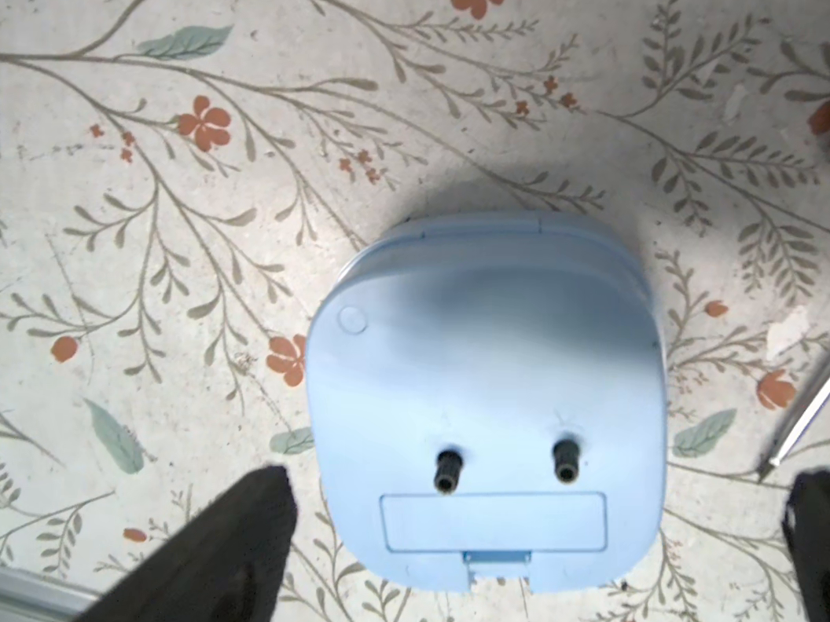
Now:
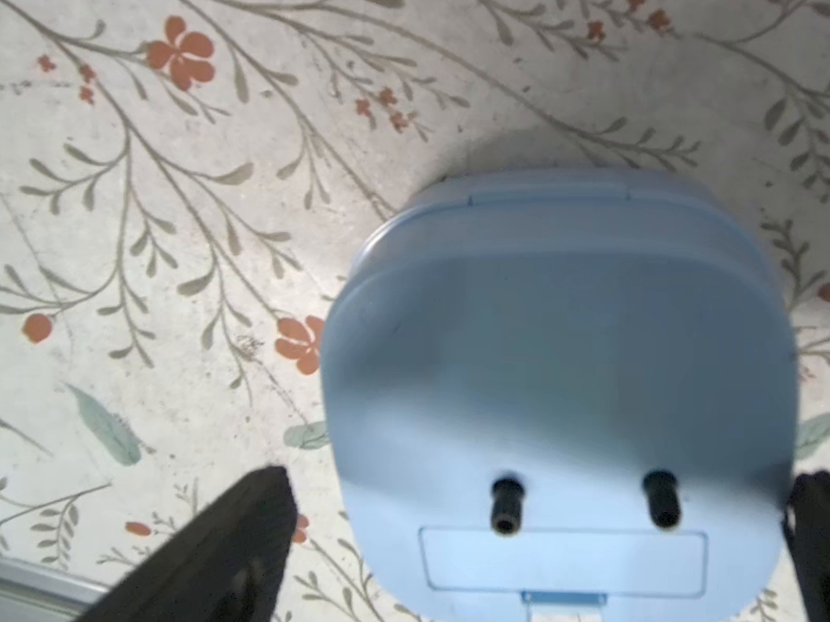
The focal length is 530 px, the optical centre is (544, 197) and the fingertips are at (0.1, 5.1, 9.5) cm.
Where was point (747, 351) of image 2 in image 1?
[626, 344]
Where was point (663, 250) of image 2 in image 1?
[557, 268]
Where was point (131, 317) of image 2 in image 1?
[146, 338]
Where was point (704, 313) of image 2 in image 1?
[589, 315]
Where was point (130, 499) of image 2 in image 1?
[131, 506]
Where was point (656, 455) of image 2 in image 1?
[563, 429]
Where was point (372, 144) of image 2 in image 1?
[352, 193]
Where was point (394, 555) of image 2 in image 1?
[361, 523]
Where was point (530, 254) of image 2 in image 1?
[462, 272]
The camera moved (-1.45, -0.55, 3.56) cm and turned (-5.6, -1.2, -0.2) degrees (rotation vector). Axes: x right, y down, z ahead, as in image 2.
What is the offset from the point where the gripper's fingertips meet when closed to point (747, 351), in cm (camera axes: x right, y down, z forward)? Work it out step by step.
Match in image 1: (626, 344)
Lens distortion: small
With the camera's turn undone = (626, 344) rotated by (5.6, 1.2, 0.2) degrees = (635, 290)
Shift in x = 635 - 747 = -112 px
Pixels from centre = 635 - 544 = 91 px
Depth = (focal length × move right - pixels from centre × move ahead) / shift = (530 × (-1.45) - 91 × 3.56) / (-112) = (-768.5 - 323.96) / (-112) = -1092.46 / (-112) = 9.8 cm
Right of the camera = (x - centre x) × depth / focal length = (747 - 544) × 9.8 / 530 = 3.8 cm
Down from the camera = (y - centre y) × depth / focal length = (351 - 197) × 9.8 / 530 = 2.8 cm
Offset = (right, down, depth) - fingertips = (3.8, 2.8, 9.8) - (0.1, 5.1, 9.5) = (3.7, -2.3, 0.3) cm
Between the fingers? no
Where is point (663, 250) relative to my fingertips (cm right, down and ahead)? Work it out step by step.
Match in image 1: (557, 268)
Lens distortion: small
With the camera's turn undone = (557, 268) rotated by (5.6, 1.2, 0.2) degrees = (568, 216)
Shift in x = 568 - 663 = -95 px
Pixels from centre = 568 - 544 = 24 px
Depth = (focal length × move right - pixels from centre × move ahead) / shift = (530 × (-1.45) - 24 × 3.56) / (-95) = (-768.5 - 85.44) / (-95) = -853.94 / (-95) = 9.0 cm
Right of the camera = (x - centre x) × depth / focal length = (663 - 544) × 9.0 / 530 = 2.0 cm
Down from the camera = (y - centre y) × depth / focal length = (250 - 197) × 9.0 / 530 = 0.9 cm
Offset = (right, down, depth) - fingertips = (2.0, 0.9, 9.0) - (0.1, 5.1, 9.5) = (1.9, -4.2, -0.5) cm
Between the fingers? no
